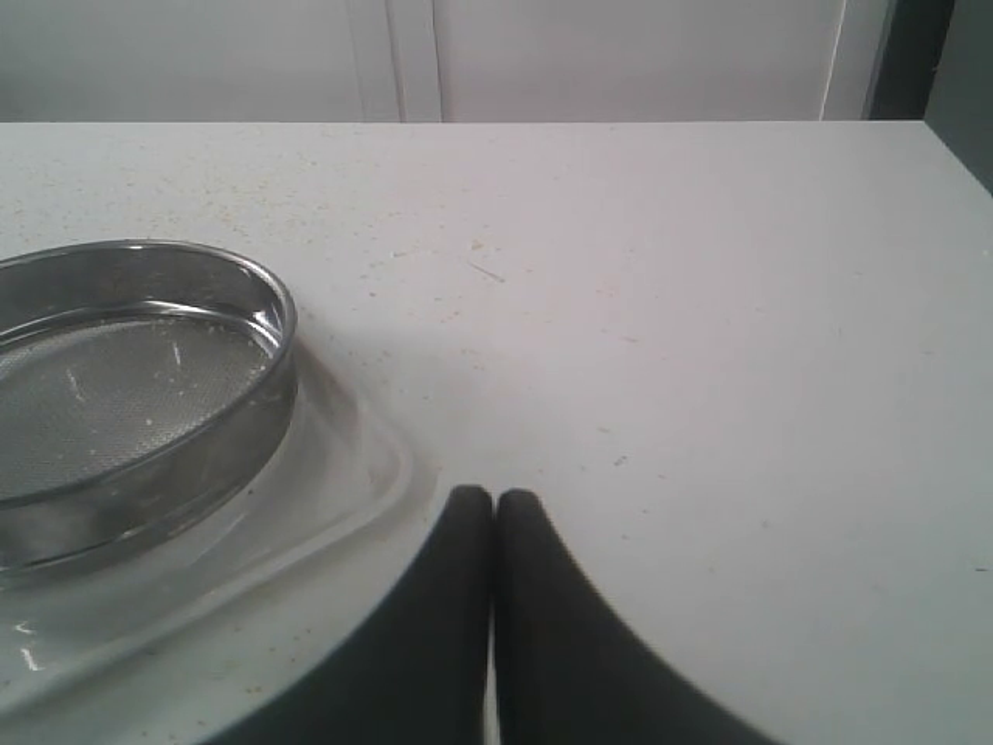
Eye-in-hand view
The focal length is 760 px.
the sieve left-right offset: 176 millimetres to the left
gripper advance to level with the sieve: 271 millimetres
